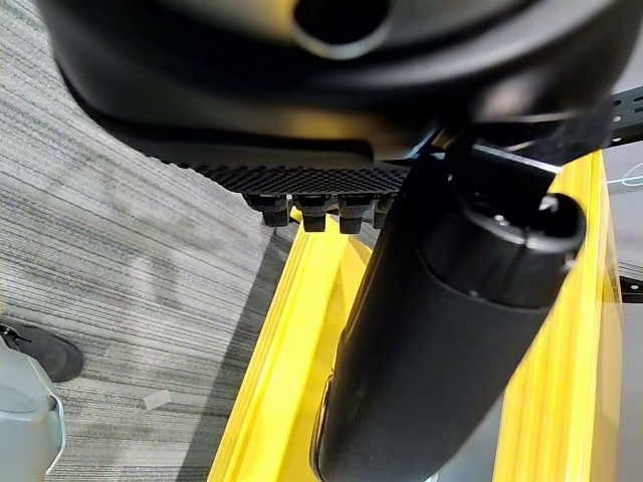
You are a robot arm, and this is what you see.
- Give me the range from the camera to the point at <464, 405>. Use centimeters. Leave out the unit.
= 7.6
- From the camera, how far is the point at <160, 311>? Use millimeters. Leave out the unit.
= 558
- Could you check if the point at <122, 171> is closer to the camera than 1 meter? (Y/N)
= Y
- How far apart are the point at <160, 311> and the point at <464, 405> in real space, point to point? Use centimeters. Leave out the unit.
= 60.5
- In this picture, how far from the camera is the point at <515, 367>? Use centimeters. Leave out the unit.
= 7.0
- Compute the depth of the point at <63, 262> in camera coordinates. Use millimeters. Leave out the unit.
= 470
